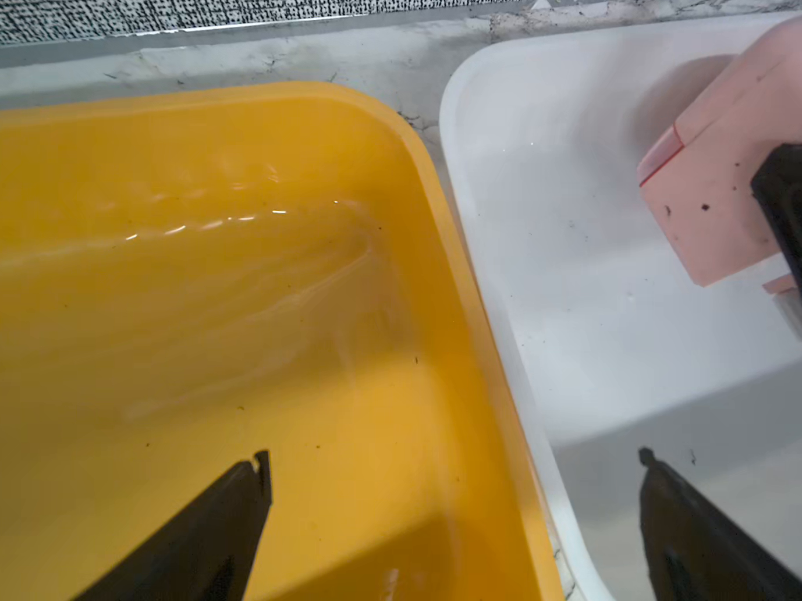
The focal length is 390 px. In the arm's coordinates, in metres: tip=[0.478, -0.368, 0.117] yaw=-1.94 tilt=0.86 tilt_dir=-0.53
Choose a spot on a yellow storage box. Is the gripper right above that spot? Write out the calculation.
Yellow storage box: pixel (113, 266)
Spot straight below the gripper: (404, 449)
Error right in the picture: about -0.145 m
Error up in the picture: about 0.077 m
Picture right, in the arm's axes = (cos(yaw), sin(yaw)) = (cos(-1.94), sin(-1.94)) = (-0.361, -0.933)
Picture up, in the arm's axes = (-sin(yaw), cos(yaw)) = (0.933, -0.361)
Move = error right * picture right + error up * picture up = -0.145 * (-0.361, -0.933) + 0.077 * (0.933, -0.361) = (0.124, 0.107) m
New position = tip + move = (0.478, -0.368) + (0.124, 0.107) = (0.602, -0.261) m
Distance to move = sqrt(0.124^2 + 0.107^2) = 0.164 m
Lined up (within 0.02 m)? 0.164 >= 0.02, so no
